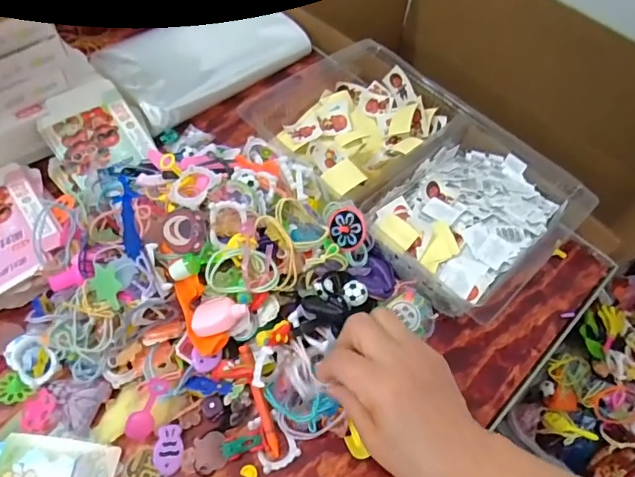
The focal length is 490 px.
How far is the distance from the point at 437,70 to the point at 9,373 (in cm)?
102.0

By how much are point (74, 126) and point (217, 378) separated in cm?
29.7

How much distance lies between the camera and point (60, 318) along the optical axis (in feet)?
1.29

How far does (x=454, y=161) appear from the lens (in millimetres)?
552

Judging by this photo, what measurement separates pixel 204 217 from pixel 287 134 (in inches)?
7.00

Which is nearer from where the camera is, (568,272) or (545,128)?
(568,272)

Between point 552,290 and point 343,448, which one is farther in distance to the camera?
point 552,290

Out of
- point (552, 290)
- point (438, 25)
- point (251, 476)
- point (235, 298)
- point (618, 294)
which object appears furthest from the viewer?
point (438, 25)

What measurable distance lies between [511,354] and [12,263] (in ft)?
1.47

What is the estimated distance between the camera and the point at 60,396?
0.39 metres

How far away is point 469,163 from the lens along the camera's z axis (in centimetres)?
55.1

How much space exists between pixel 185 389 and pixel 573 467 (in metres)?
0.50

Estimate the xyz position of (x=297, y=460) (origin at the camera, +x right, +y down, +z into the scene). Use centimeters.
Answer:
(-1.6, 17.3, 37.9)

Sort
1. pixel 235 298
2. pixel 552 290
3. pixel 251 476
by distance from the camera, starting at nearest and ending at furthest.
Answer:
pixel 251 476
pixel 235 298
pixel 552 290

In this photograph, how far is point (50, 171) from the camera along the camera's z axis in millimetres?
504

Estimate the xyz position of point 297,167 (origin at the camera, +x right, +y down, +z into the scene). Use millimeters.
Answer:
(-18, -64, 438)

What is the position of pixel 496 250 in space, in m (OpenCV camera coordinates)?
(0.167, 0.011, 0.452)

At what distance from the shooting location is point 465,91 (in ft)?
3.64

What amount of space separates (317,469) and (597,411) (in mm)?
426

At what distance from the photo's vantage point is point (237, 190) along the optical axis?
0.43 meters

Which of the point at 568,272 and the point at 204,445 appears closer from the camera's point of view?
the point at 204,445

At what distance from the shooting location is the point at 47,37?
453 millimetres

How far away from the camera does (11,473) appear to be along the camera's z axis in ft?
1.18
